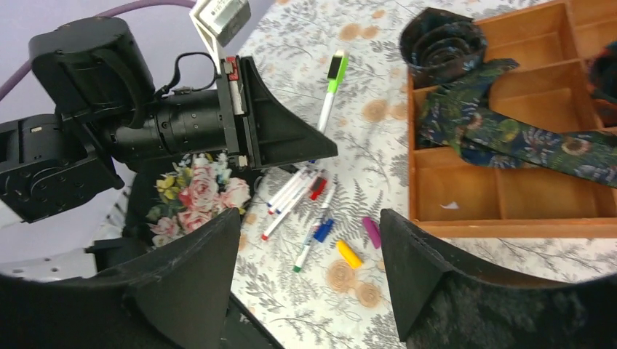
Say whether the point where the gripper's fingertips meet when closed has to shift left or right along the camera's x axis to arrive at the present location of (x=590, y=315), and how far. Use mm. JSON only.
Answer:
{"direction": "right", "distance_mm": 37}

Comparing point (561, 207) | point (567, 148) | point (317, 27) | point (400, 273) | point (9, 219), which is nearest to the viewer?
point (400, 273)

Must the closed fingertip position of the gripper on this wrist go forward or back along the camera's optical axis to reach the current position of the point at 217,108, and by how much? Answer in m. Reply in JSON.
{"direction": "forward", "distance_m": 0.129}

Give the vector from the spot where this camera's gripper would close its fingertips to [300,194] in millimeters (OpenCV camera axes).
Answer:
(-15, 6, 306)

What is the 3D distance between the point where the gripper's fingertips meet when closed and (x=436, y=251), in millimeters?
69

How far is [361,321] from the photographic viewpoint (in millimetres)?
362

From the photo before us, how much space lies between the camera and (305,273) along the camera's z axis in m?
0.41

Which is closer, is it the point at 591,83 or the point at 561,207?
the point at 591,83

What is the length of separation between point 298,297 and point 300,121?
0.23 meters

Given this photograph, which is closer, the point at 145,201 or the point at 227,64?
the point at 227,64

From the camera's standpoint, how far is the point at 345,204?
0.43 meters

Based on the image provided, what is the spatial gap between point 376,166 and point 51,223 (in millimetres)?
633

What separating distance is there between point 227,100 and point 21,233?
1.928 ft

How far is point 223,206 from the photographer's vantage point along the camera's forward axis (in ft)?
1.57

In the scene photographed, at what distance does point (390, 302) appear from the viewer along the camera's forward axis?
13.99 inches

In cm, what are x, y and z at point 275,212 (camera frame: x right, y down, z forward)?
(-5.4, 5.1, 47.3)

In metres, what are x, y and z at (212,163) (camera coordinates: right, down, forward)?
(-0.165, -0.025, 0.528)

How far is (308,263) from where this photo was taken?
0.42 meters

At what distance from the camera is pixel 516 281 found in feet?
0.21

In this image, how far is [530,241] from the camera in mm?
317

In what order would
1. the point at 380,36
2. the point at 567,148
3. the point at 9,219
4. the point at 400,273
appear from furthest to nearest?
the point at 380,36, the point at 567,148, the point at 9,219, the point at 400,273

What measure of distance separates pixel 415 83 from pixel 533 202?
0.622 feet

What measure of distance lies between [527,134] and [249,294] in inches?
15.14

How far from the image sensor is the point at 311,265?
416mm

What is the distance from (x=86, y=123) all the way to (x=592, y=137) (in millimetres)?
434

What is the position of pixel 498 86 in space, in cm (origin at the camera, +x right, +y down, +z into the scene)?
(21.6, -10.7, 36.1)

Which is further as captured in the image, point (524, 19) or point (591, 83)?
point (524, 19)
